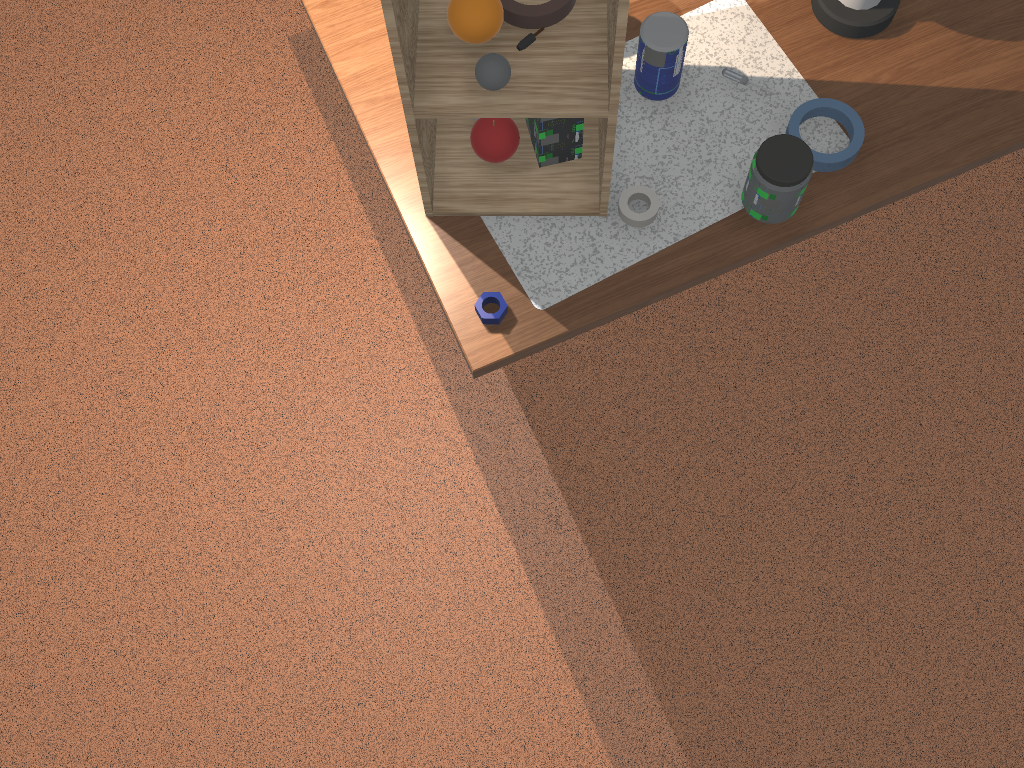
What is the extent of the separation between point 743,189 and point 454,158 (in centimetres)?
40.4

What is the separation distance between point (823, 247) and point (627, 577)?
873 millimetres

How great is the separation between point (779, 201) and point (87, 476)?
5.282ft

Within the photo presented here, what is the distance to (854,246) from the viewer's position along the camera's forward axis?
8.308 ft

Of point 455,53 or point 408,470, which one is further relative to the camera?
point 408,470

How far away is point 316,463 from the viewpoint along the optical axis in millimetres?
2395

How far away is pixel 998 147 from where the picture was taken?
5.206 feet

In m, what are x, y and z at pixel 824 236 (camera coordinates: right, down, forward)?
(0.704, -0.332, 2.543)

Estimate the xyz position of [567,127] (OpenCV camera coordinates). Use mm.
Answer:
(74, -342, 1504)

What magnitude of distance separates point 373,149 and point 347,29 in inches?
8.37

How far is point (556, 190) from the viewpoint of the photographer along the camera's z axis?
61.84 inches

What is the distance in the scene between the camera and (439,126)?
161.2 centimetres

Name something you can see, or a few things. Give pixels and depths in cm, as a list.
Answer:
- can (660, 55): 152.5 cm

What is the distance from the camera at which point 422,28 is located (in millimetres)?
1378

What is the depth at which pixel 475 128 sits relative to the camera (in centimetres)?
154.6

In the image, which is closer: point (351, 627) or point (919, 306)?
point (351, 627)

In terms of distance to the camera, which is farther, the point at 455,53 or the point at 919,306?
the point at 919,306

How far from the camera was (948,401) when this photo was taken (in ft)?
7.879
